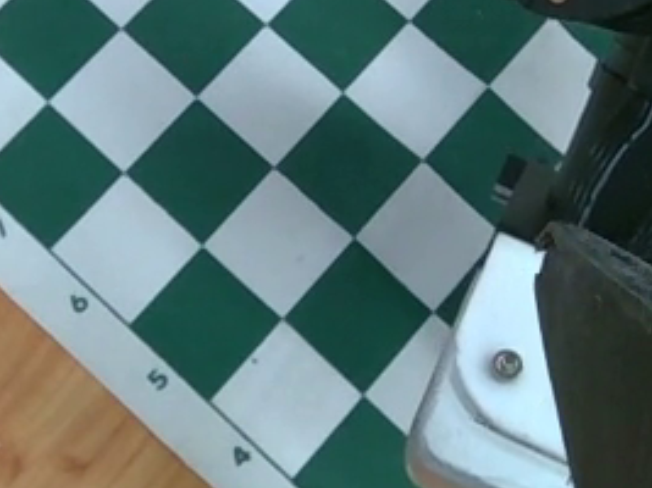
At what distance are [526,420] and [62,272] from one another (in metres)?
0.21

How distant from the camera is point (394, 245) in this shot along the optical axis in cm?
37.1

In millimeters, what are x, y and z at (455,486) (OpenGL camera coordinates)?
(22, -42, -193)

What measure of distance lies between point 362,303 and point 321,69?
0.276ft

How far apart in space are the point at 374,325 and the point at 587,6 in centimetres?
19.9

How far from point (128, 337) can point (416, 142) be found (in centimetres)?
12.1

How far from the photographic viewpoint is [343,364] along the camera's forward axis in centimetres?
36.4

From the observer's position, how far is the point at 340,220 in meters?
0.37

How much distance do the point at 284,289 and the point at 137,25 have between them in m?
0.11

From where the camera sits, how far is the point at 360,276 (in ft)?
1.21

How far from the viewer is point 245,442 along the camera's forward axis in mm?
356

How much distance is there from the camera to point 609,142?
0.813ft

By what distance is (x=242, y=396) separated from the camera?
14.07 inches

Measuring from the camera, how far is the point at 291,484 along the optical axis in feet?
1.17

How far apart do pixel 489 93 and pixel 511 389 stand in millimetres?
212

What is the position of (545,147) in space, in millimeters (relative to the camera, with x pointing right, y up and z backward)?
(78, 35, -382)

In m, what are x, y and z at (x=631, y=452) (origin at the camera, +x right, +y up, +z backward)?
(0.033, -0.022, -0.121)

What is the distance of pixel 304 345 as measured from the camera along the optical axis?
36.3 cm
